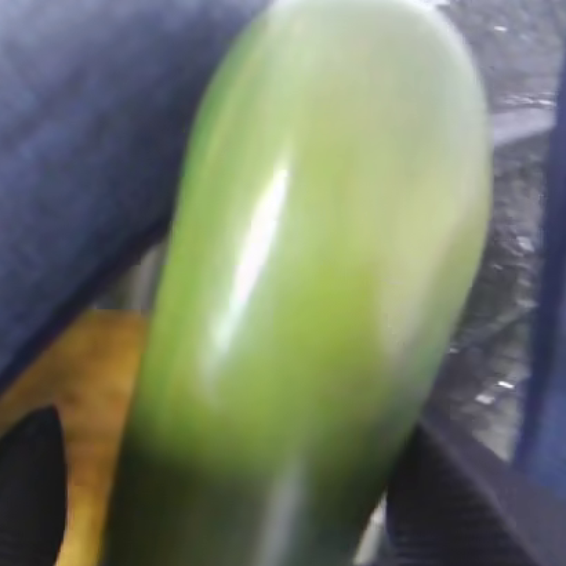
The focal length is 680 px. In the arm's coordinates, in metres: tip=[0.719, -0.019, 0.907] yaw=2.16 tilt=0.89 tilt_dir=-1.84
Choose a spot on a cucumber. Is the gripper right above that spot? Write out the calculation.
Cucumber: pixel (314, 316)
Going straight down, the gripper lands at: (225, 448)
Error right in the image ≈ 0.036 m
Error up in the image ≈ 0.014 m
Image right, in the arm's axes = (cos(yaw), sin(yaw)) = (cos(2.16), sin(2.16)) = (-0.556, 0.831)
Image up, in the arm's axes = (-sin(yaw), cos(yaw)) = (-0.831, -0.556)
Move = error right × image right + error up × image up = 0.036 × (-0.556, 0.831) + 0.014 × (-0.831, -0.556) = (-0.032, 0.022) m
New position = tip + move = (0.719, -0.019) + (-0.032, 0.022) = (0.687, 0.003) m
Distance to move = √((-0.032)² + 0.022²) = 0.039 m
Lined up (within 0.02 m)? 0.039 ≥ 0.02, so no
